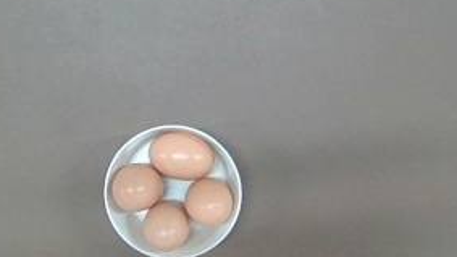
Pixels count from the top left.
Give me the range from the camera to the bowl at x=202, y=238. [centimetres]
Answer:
About 55.8cm.
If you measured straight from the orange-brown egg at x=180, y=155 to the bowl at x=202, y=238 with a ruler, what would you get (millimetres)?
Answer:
I get 77mm.
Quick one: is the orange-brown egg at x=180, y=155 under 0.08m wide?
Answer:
yes
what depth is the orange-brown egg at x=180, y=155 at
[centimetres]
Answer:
Close to 54.2cm.
